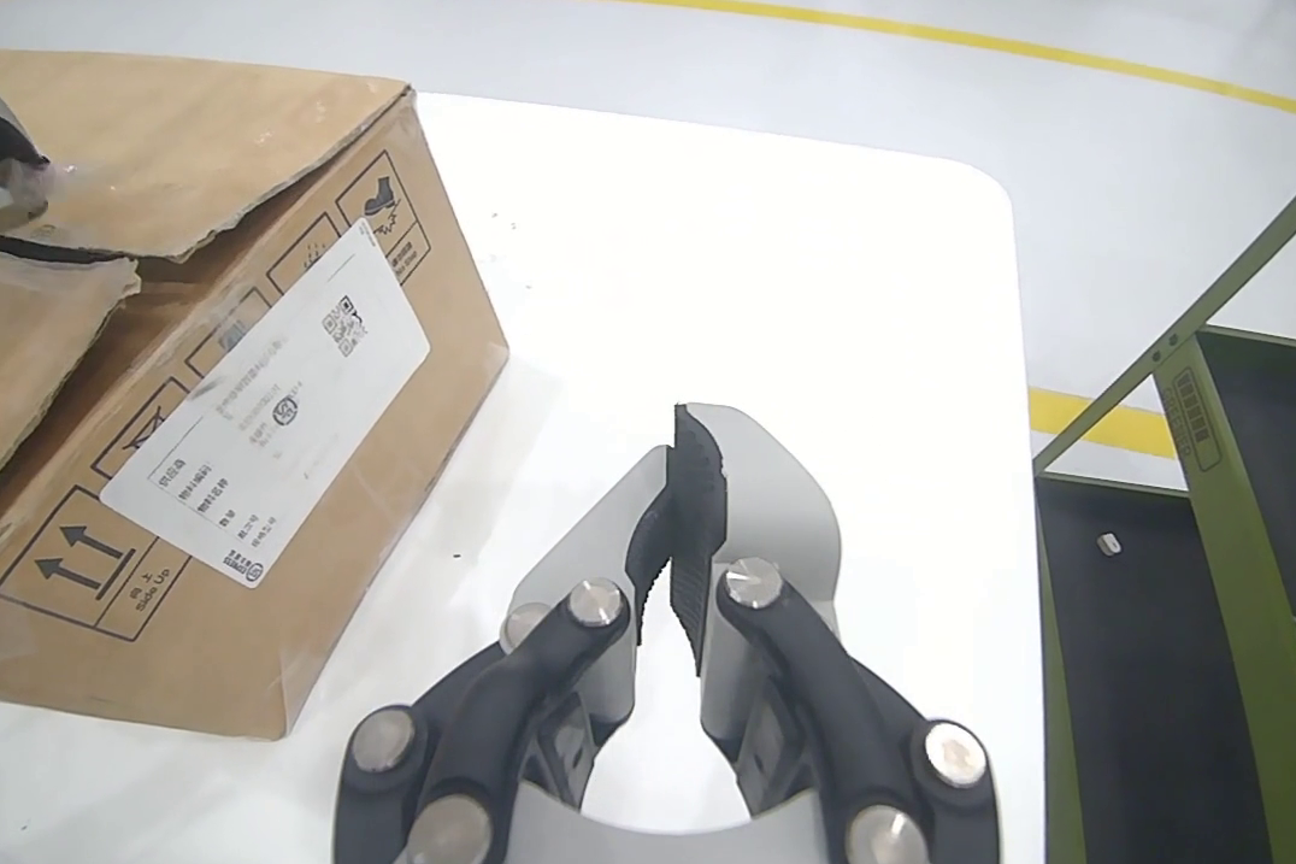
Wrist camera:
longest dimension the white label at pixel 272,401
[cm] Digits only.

12.6

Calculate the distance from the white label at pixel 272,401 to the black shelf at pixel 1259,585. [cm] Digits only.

67.6

